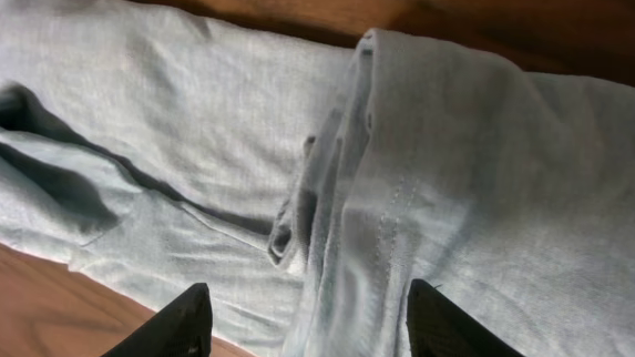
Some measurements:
the point at (182, 221) distance from lens = 0.16 m.
nearer of the point at (502, 88) and the point at (116, 333) = The point at (502, 88).
depth at the point at (551, 329) = 0.11 m.
the point at (228, 334) distance from lens = 0.18 m.
